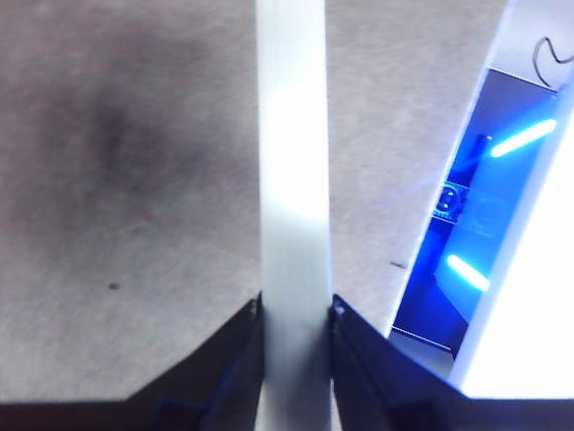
What's the range from the camera to the point at (89, 274)? Tell me briefly.
I'd say 26.4 cm.
What's the range from the camera to the point at (466, 228)? Tell me briefly.
I'd say 79.2 cm.
What's the range from the camera to the point at (559, 136)? Tell me briefly.
I'd say 25.1 cm.
